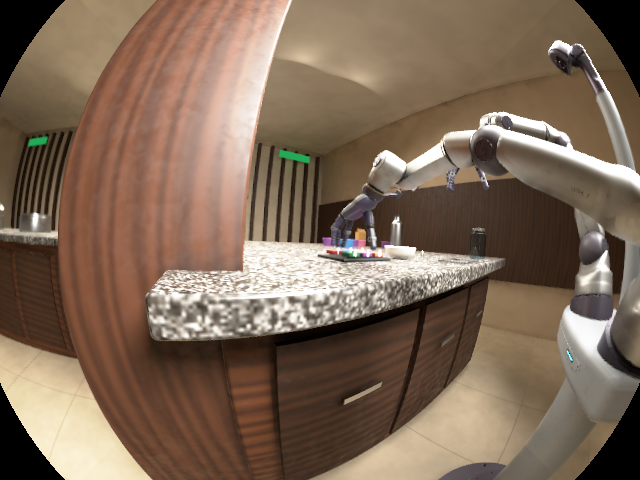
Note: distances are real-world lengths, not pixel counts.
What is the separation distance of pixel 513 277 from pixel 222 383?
271.5cm

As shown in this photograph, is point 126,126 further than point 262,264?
No

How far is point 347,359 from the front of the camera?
1.490 ft

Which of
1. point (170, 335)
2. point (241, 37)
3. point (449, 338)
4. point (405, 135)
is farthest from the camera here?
point (405, 135)

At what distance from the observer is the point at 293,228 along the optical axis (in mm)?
4970

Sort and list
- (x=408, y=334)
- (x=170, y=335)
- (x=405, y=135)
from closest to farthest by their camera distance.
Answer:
(x=170, y=335)
(x=408, y=334)
(x=405, y=135)

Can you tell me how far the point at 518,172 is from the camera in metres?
0.214

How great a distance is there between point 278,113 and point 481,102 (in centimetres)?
333.2

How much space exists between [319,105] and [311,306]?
11.857ft

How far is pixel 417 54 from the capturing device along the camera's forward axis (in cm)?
159.7

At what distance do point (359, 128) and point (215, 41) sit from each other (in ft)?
13.114

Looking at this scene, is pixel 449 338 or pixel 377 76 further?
pixel 377 76

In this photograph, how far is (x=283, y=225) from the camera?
4833 mm

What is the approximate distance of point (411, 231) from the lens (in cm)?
297.4

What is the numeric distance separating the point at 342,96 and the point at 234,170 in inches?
126.51

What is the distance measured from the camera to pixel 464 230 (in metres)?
2.242

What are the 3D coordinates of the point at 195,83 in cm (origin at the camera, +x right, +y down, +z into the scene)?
(-24.7, -31.1, 28.6)

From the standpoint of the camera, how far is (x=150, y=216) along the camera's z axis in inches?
10.81

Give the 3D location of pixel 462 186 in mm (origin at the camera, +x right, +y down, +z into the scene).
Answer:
(1852, -695, 2253)

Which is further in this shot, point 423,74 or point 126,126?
point 423,74

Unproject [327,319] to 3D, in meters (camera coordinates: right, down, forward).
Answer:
(0.011, 0.114, 0.288)

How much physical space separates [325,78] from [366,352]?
312.4 cm

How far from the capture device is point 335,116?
3.362 meters
